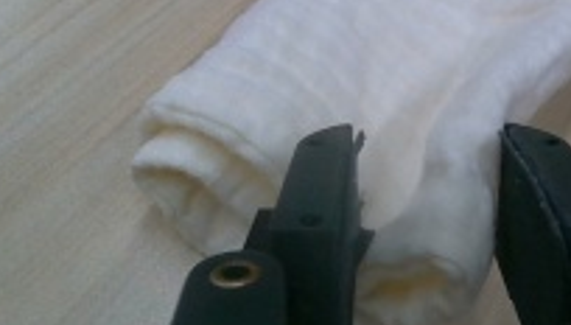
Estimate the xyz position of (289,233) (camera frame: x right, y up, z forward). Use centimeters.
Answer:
(0.1, -0.8, 7.3)

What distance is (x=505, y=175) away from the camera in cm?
9.2

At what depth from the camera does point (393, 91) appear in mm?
116

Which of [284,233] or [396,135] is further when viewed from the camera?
[396,135]

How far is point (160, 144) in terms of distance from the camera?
0.329 ft

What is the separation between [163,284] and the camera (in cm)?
12.3

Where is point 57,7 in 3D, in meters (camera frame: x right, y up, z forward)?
(-0.056, 0.039, 0.158)

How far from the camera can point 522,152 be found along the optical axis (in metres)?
0.088

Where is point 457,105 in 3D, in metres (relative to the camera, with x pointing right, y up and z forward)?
(0.031, 0.010, 0.106)

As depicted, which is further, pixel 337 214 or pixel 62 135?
pixel 62 135

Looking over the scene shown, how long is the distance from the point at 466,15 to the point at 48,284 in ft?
0.346

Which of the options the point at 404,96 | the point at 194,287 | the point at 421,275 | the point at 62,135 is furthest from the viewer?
the point at 62,135

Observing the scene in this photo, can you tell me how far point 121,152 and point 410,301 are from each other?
7.5 centimetres

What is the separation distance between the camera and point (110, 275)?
12.3cm

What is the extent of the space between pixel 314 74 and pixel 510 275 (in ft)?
0.166

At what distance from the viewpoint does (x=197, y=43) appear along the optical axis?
0.155m

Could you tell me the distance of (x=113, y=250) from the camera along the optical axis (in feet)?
0.414

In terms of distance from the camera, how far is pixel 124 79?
0.485ft

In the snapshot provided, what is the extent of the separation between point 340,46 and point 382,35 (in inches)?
0.51

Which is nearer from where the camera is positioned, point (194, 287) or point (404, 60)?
point (194, 287)

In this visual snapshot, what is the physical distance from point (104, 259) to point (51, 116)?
37 mm

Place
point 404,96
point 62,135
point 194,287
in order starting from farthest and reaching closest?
point 62,135, point 404,96, point 194,287

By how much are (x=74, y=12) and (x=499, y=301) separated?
0.122m
